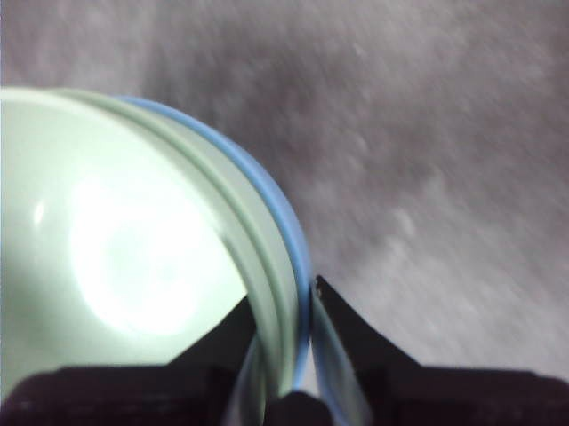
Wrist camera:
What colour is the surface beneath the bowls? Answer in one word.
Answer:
Grey
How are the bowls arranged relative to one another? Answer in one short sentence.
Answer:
The pale green bowl is nested inside the blue one.
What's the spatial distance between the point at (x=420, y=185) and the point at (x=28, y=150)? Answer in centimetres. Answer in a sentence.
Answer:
The segment joining the point at (x=420, y=185) and the point at (x=28, y=150) has a length of 14 cm.
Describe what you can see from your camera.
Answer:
A stack of round bowls, pale green with a blue one at the bottom, sits on a mottled grey surface and runs off the left side of the view. A bright reflection shines inside the top bowl. Blurry dark gripper parts are at the bottom, by the rims of the bowls.
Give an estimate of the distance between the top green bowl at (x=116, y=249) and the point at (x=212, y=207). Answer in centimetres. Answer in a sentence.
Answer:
The segment joining the top green bowl at (x=116, y=249) and the point at (x=212, y=207) has a length of 8 cm.
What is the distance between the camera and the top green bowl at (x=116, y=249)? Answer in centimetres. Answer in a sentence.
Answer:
From where the picture was taken, the top green bowl at (x=116, y=249) is about 16 cm away.
